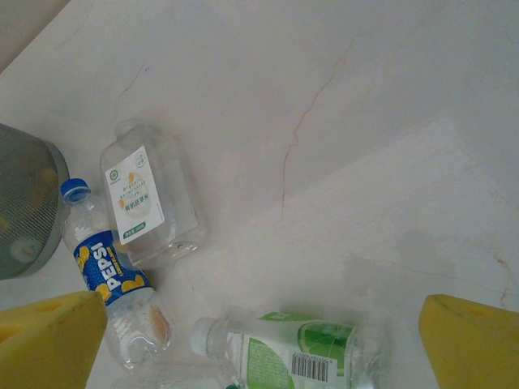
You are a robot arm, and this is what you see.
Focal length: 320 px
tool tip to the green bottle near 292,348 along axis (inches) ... 3
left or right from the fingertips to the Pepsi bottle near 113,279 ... left
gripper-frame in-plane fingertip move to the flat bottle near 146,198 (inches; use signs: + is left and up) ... [4, -3]
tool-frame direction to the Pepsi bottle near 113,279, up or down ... down
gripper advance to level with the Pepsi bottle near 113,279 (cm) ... 17
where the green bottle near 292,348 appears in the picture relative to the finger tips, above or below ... below
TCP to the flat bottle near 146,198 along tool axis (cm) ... 21
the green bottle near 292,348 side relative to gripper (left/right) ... right
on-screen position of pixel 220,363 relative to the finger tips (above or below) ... below
